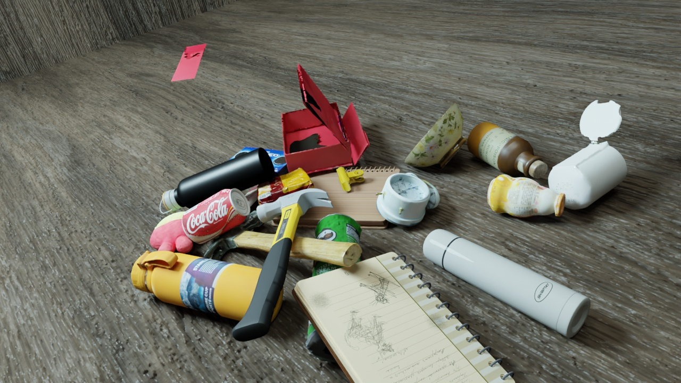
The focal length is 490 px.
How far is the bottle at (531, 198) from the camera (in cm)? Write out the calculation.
Edges: (487, 192), (564, 203)
Actual size across the line of sight ≈ 12.1 cm
Apparent size = sqrt((564 - 487)^2 + (203 - 192)^2) = 78 px
Depth = focal length * actual size / apparent size = 490 * 12.1 / 78 = 76.0 cm
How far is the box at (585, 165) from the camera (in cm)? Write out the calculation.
Edges: (619, 107), (565, 206)
Actual size across the line of sight ≈ 17.6 cm
Apparent size = sqrt((619 - 565)^2 + (206 - 107)^2) = 113 px
Depth = focal length * actual size / apparent size = 490 * 17.6 / 113 = 76.3 cm
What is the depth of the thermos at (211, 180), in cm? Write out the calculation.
Edges: (160, 203), (272, 164)
Actual size across the line of sight ≈ 22.1 cm
Apparent size = sqrt((272 - 160)^2 + (203 - 164)^2) = 119 px
Depth = focal length * actual size / apparent size = 490 * 22.1 / 119 = 91.0 cm
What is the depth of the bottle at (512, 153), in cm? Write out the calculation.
Edges: (471, 131), (545, 174)
Actual size across the line of sight ≈ 15.3 cm
Apparent size = sqrt((545 - 471)^2 + (174 - 131)^2) = 86 px
Depth = focal length * actual size / apparent size = 490 * 15.3 / 86 = 87.2 cm
